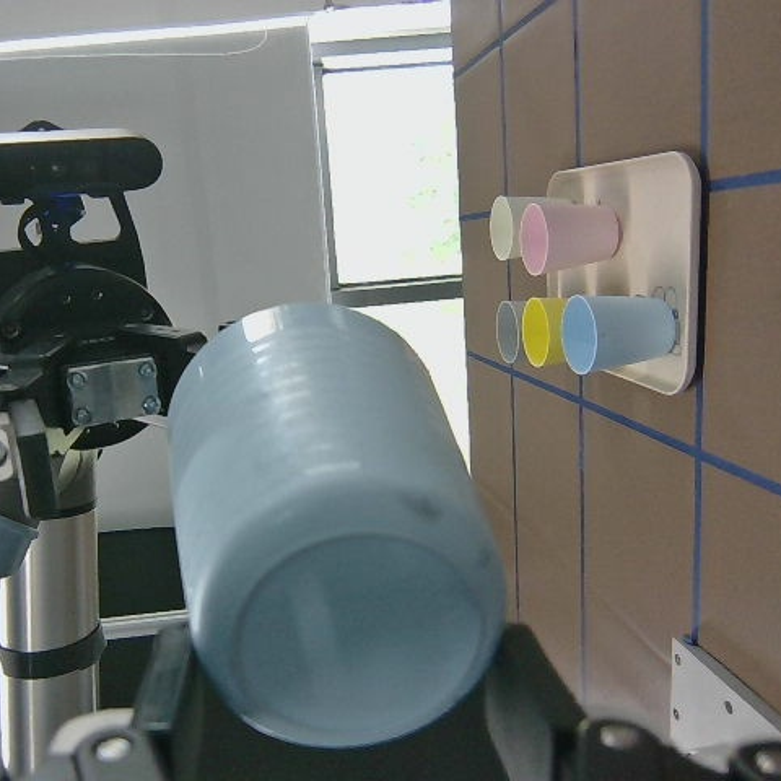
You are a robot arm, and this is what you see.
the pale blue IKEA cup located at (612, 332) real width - 2.6 inches.
